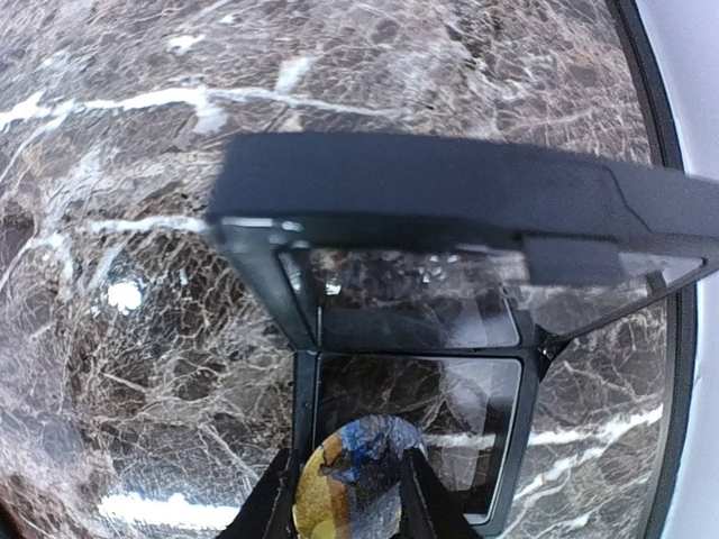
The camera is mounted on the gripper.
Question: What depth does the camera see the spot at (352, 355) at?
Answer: About 108 millimeters

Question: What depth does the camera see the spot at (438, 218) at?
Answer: About 32 millimeters

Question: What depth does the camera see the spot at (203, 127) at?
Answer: About 107 millimeters

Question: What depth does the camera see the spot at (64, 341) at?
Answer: About 110 millimeters

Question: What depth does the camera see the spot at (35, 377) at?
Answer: About 111 millimeters

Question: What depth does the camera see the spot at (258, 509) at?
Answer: About 63 millimeters

